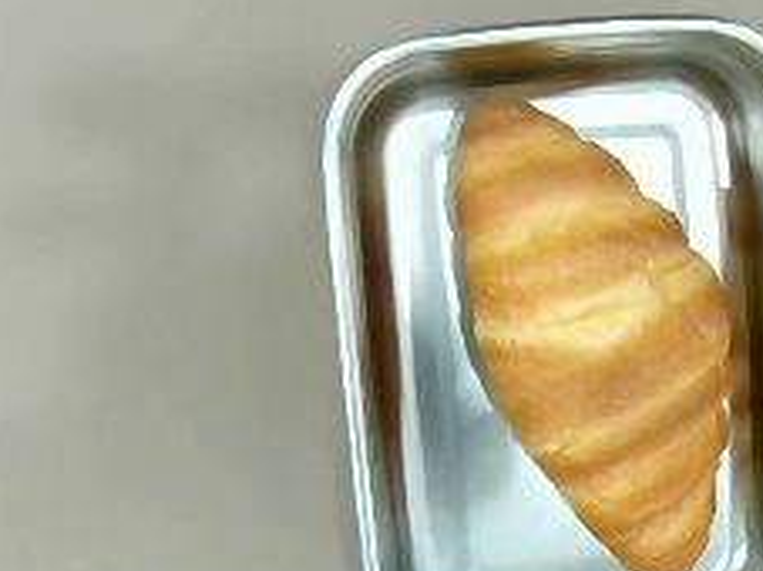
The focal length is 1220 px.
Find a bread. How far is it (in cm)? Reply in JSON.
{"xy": [603, 327], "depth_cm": 31.4}
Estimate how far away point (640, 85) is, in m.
0.34
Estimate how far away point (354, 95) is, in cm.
30.1
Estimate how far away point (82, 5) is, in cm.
34.7
